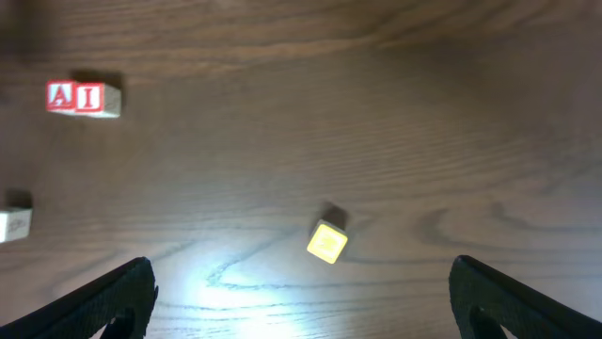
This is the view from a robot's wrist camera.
The width across the block near (329, 238) works out to 3.1 cm.
The estimated depth of the block near (329, 238) from the camera is 29.8 cm.
